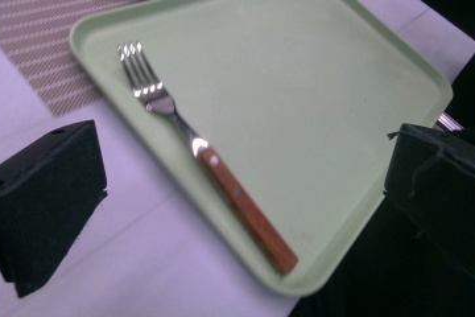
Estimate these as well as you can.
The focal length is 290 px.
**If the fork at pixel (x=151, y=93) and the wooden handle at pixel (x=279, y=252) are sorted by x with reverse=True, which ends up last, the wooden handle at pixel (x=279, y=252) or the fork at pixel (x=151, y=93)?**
the fork

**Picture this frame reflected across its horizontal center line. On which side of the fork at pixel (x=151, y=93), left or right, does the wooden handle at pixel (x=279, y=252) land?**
right

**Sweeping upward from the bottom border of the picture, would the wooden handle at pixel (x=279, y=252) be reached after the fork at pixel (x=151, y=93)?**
no

